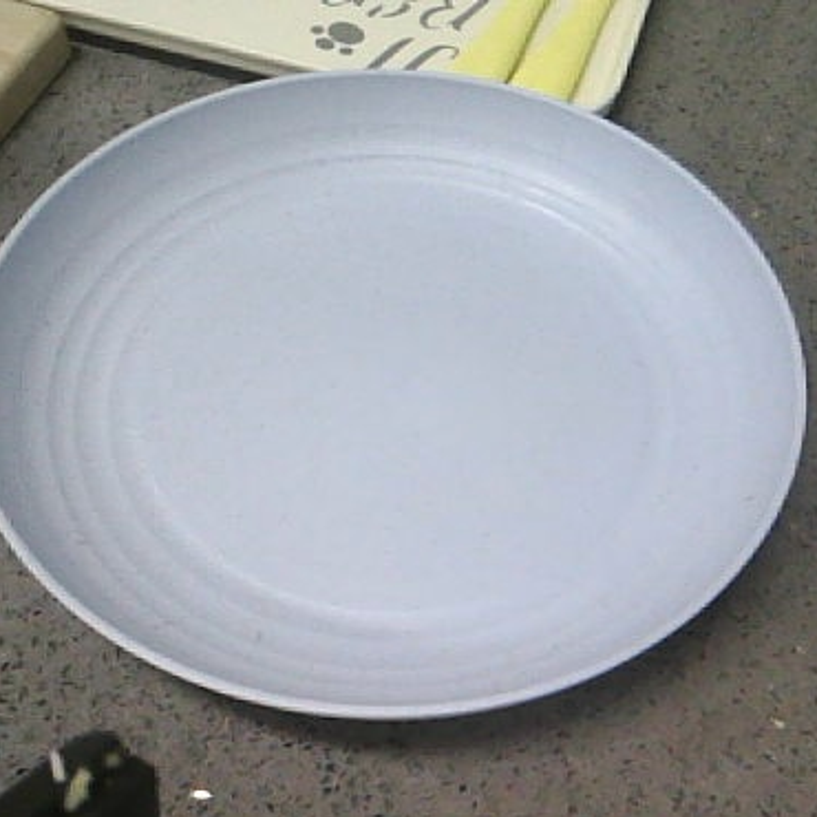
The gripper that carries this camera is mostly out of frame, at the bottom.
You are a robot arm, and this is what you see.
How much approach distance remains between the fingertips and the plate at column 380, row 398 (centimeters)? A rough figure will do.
The plate at column 380, row 398 is 21 cm ahead.
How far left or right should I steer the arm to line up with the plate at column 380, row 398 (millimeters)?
Close to 35 mm to the left.
